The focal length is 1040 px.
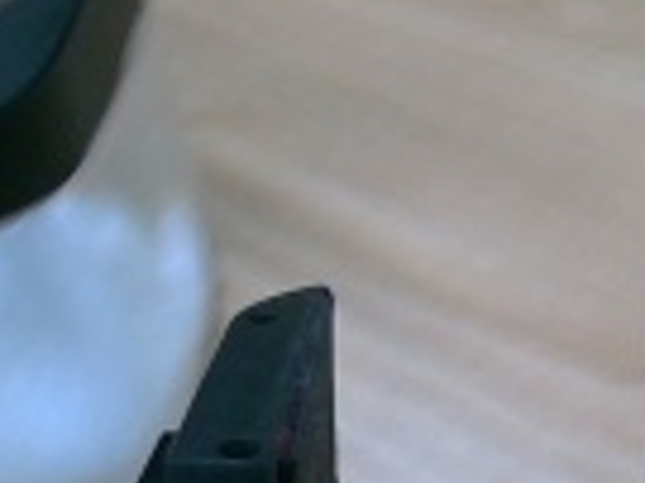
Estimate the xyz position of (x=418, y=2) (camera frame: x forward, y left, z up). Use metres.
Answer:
(0.295, -0.027, 0.066)

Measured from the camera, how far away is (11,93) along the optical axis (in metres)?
0.118

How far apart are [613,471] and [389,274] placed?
6.4 centimetres

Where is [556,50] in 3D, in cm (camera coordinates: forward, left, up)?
(26.9, -6.1, 4.9)

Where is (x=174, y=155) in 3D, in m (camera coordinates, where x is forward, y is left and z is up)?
(0.250, 0.034, 0.020)

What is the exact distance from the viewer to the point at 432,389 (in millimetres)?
186

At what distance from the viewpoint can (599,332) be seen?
19.2cm

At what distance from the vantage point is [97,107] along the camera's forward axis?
13.5 cm

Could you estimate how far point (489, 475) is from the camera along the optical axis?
17.0 cm

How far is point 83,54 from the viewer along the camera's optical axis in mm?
131

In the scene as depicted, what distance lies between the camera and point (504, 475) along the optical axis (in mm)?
169

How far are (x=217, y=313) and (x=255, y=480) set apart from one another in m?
0.136

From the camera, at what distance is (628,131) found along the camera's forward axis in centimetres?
23.9

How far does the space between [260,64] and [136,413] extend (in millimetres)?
136

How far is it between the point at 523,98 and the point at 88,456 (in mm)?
145

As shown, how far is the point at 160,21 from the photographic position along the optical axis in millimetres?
301

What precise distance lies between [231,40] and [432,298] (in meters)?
0.117

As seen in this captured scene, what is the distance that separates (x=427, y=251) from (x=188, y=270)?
51 mm
